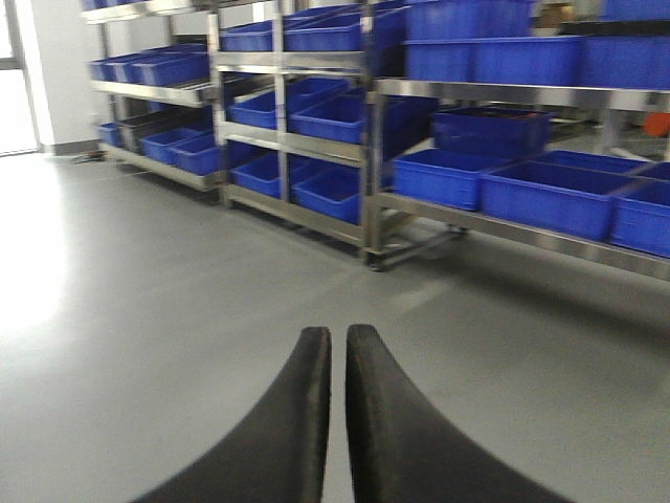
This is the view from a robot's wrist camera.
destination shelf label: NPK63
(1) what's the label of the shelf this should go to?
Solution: NPK63
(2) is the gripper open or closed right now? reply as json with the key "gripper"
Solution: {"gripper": "closed"}
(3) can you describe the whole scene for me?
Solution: it's an indoor space with a smooth grey floor, mostly empty in the foreground. metal shelving units on wheels run along the back and right, loaded with lots of blue plastic bins. the dark fingers of a gripper poke up from the bottom of the view.
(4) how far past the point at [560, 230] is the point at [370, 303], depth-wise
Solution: Approx. 0.33 metres
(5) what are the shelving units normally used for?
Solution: storing and organizing things
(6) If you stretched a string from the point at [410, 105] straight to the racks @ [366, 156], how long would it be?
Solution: Approx. 0.33 metres
